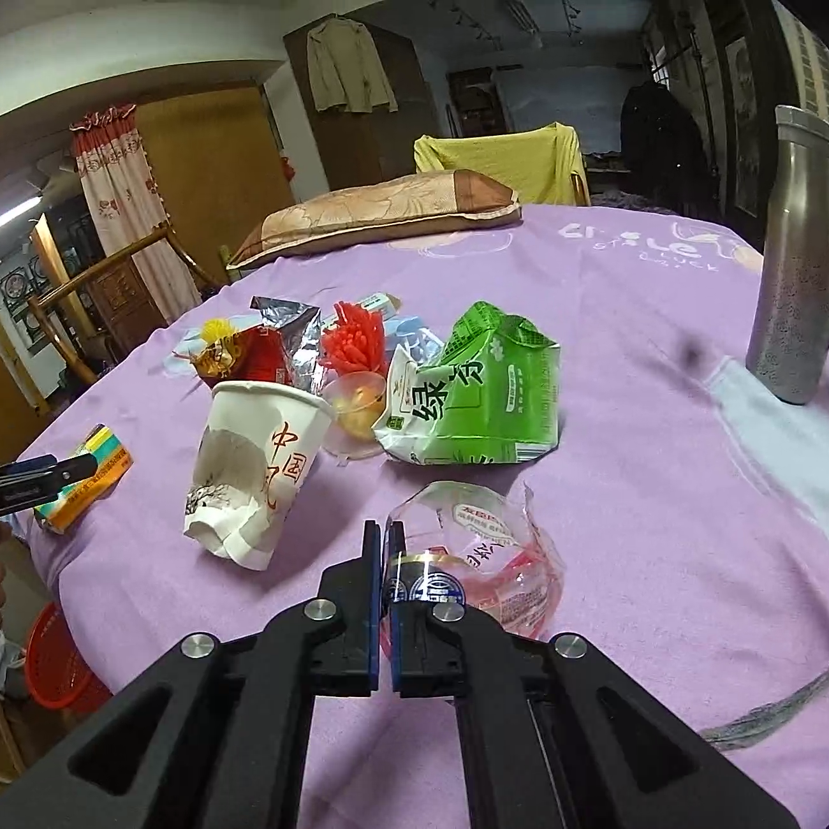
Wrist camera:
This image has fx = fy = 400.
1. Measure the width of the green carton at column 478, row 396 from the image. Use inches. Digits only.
3.8
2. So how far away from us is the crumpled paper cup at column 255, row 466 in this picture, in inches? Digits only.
7.0
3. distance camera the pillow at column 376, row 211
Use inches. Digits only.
25.6
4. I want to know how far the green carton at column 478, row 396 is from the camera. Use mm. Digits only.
177
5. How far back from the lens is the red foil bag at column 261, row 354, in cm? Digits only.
26.6
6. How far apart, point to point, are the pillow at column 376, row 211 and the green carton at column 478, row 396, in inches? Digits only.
24.5
